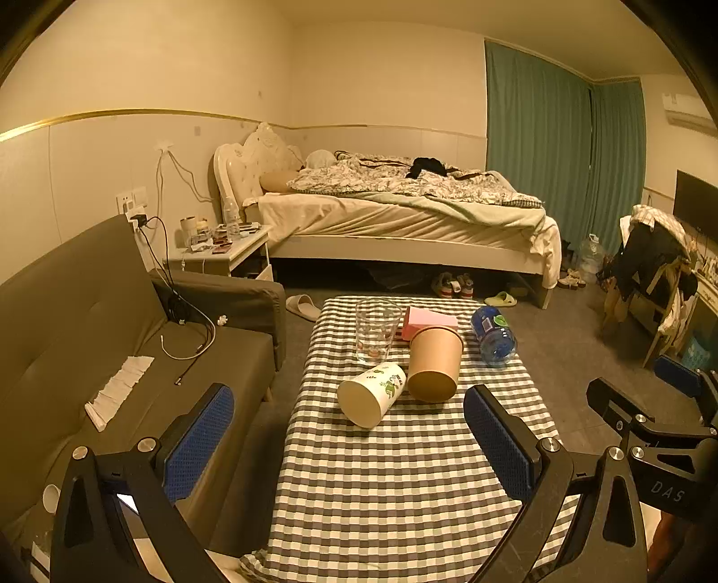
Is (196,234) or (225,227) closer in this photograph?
(196,234)

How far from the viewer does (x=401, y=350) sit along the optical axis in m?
0.487

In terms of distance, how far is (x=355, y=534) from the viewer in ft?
0.722

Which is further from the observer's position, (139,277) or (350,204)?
(350,204)

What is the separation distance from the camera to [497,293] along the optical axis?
1.645 metres

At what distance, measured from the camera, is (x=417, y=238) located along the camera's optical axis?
145.9 cm

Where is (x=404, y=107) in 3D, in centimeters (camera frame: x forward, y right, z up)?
(223.3, 57.2, 203.5)

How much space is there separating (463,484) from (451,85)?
320.9 centimetres

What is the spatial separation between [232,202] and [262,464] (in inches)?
52.96

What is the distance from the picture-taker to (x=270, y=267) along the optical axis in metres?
1.525

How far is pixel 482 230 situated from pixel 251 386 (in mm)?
1383

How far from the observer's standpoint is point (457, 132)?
2300 millimetres

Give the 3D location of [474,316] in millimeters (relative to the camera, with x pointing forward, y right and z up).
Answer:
(503, 245, -17)

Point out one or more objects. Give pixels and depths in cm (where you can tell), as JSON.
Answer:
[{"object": "grey sofa", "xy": [67, 341]}, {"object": "brown paper cup", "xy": [434, 361], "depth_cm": 35.8}, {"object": "pink box", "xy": [429, 321]}, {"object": "checked table", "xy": [404, 485], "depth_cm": 27.3}, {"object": "clear glass", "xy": [376, 330]}, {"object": "bed", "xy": [404, 215], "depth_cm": 141.2}]

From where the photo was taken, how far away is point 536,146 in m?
2.206

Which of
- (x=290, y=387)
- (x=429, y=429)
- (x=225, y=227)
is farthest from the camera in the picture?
(x=225, y=227)

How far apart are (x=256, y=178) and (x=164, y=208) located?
0.787 metres

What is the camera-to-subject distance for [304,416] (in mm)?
362
